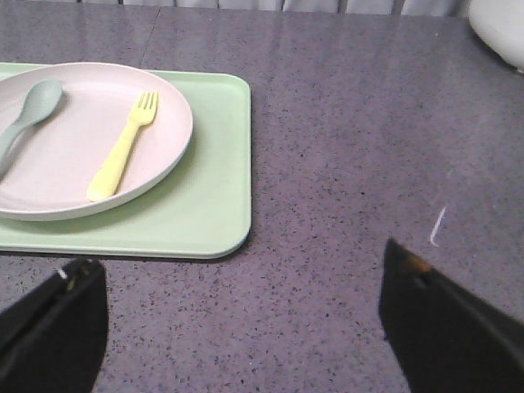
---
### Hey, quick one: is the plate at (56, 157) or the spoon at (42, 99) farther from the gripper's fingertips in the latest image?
spoon

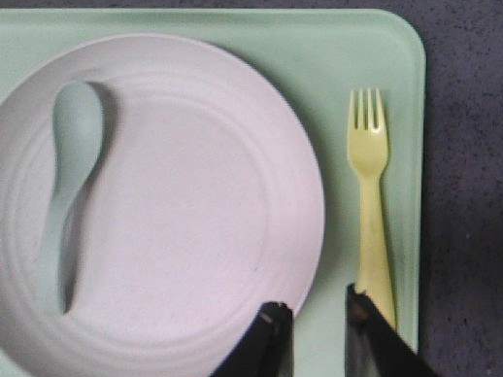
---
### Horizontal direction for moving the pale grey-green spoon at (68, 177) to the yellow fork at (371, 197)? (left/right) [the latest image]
right

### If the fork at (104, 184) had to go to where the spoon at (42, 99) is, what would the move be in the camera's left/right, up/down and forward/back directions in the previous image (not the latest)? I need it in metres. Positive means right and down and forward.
[-0.088, -0.084, +0.085]

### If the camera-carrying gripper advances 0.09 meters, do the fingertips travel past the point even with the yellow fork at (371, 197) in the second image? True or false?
False.

